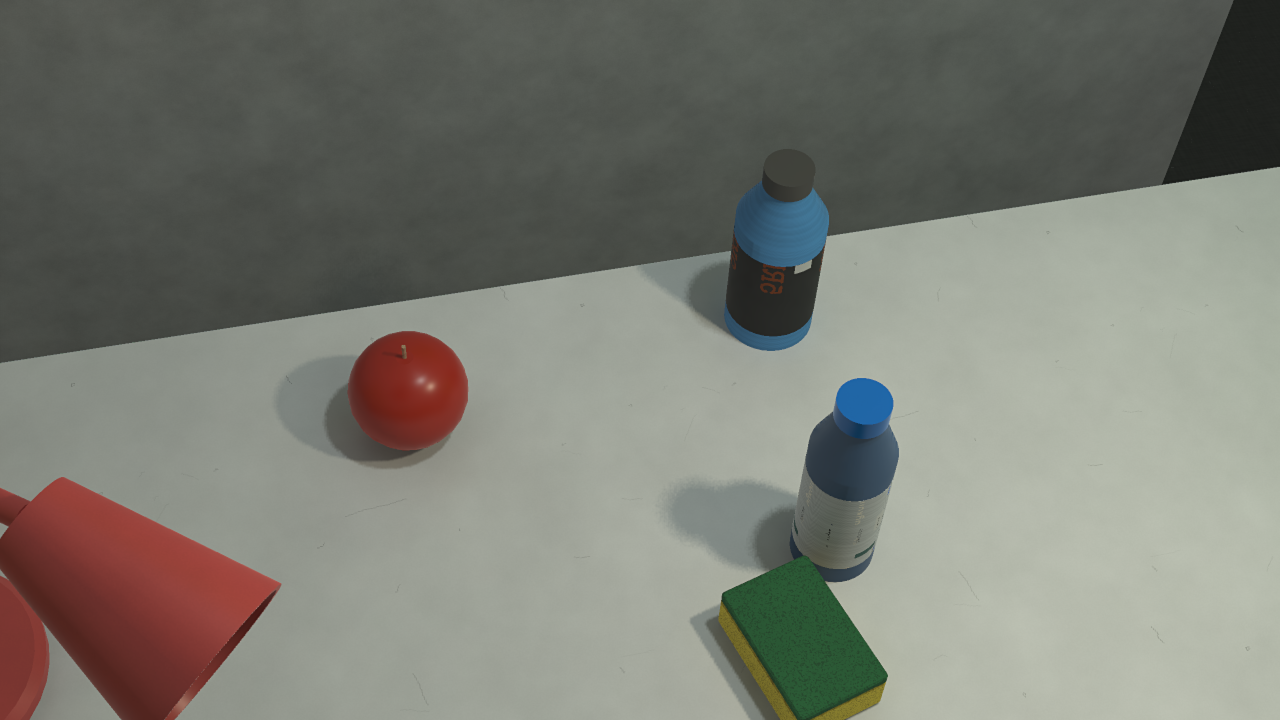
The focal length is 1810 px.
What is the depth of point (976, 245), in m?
1.202
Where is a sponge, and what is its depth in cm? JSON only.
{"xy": [801, 644], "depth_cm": 98.3}
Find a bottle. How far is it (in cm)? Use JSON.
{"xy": [846, 482], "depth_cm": 96.2}
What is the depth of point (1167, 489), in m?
1.090
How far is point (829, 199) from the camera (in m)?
1.735
